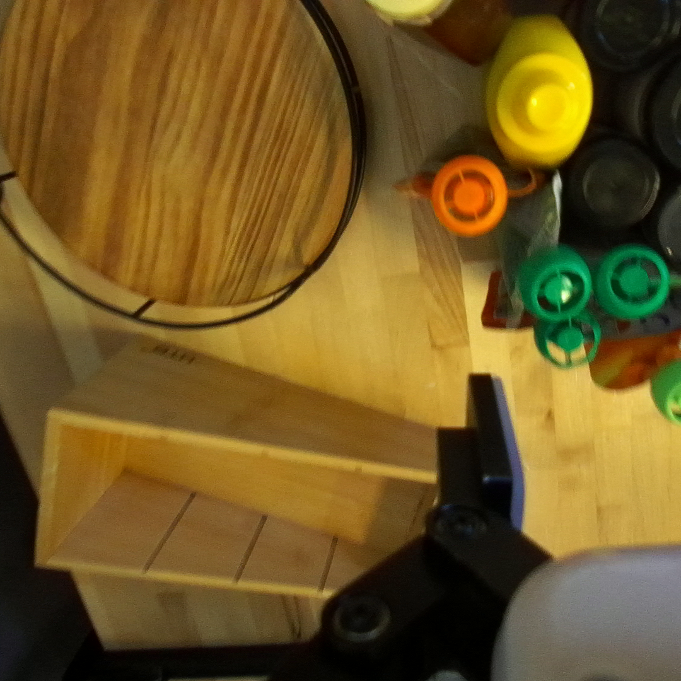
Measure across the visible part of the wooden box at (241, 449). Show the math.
Physical size ≈ 15.7 cm
Edge pixels: (226, 586), (251, 370)
Apparent size = √((251 − 226)² + (586 − 370)²) = 217 px
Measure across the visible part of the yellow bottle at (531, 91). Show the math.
Physical size ≈ 4.6 cm
Edge pixels: (485, 91), (592, 91)
Apparent size = 592 − 485 = 107 px
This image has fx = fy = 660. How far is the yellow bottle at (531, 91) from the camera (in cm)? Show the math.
Distance from the camera = focal length × physical size / apparent size = 660 × 4.6 / 107 = 28.4 cm
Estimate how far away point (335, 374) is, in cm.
50.0
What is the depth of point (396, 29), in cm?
40.3
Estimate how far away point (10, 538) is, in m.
0.722
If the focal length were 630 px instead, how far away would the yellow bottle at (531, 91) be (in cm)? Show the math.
Distance from the camera = focal length × physical size / apparent size = 630 × 4.6 / 107 = 27.1 cm
